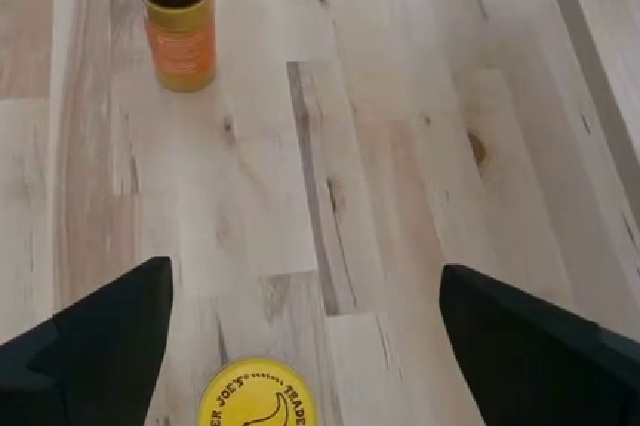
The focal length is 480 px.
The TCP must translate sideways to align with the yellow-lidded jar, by 1.2 cm left.
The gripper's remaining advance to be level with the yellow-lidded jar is 5.3 cm.
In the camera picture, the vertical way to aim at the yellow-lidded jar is down.
